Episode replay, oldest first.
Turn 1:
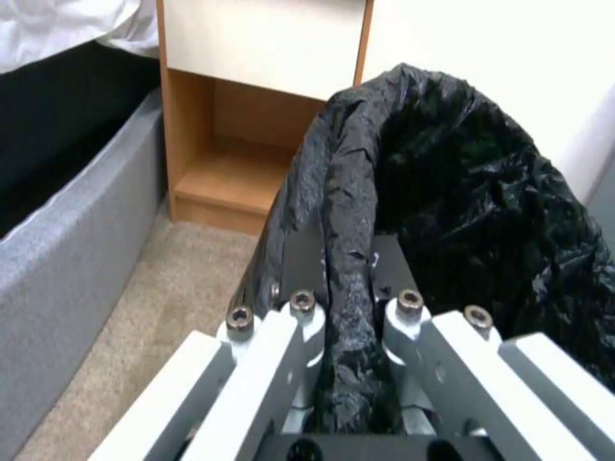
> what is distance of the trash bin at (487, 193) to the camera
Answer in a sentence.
The trash bin at (487, 193) sits about 20.8 centimetres away.
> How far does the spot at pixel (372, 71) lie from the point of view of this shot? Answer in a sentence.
It's 89.5 centimetres away.
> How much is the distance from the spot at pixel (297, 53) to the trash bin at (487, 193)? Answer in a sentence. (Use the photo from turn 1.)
It's about 45.9 centimetres.
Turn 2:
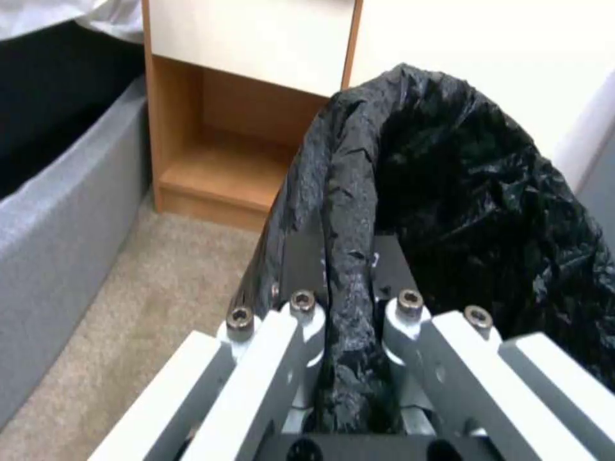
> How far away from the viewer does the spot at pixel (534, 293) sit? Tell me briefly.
Roughly 20.8 centimetres from the viewpoint.
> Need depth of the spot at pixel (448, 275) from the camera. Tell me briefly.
Maybe 22.7 centimetres.
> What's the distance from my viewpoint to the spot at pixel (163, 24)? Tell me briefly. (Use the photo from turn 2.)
Roughly 56.5 centimetres.
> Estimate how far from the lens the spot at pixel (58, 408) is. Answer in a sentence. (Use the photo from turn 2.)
That's 41.6 centimetres.
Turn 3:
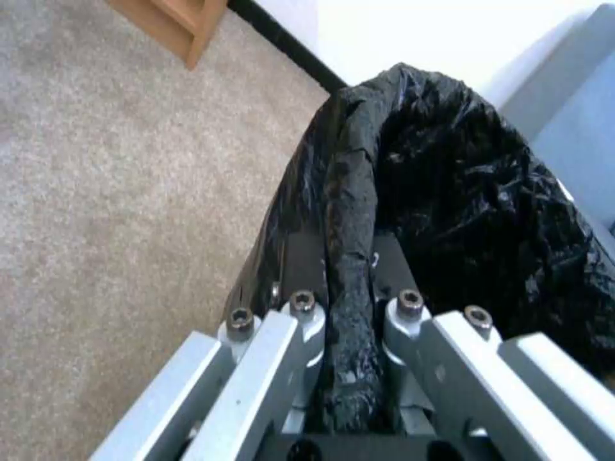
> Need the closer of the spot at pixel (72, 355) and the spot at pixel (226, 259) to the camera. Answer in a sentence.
The spot at pixel (72, 355) is nearer the lens.
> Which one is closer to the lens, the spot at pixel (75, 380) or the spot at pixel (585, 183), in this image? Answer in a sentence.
I'd say the spot at pixel (75, 380).
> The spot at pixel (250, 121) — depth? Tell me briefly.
Roughly 66.2 centimetres.
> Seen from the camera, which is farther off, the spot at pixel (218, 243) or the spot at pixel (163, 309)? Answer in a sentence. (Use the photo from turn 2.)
My answer is the spot at pixel (218, 243).
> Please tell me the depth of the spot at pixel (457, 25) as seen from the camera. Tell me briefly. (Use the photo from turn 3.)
Somewhere near 86.0 centimetres.
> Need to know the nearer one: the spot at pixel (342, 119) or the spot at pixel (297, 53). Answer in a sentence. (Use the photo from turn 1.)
The spot at pixel (342, 119) is closer.
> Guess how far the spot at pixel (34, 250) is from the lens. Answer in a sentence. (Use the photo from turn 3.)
It's 32.9 centimetres away.
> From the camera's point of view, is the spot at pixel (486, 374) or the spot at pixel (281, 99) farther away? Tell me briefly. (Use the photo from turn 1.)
The spot at pixel (281, 99).
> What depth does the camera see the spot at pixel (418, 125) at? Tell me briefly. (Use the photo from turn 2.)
Estimated at 17.8 centimetres.
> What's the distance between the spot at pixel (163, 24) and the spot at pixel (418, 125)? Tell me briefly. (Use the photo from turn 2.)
Straight line: 55.7 centimetres.
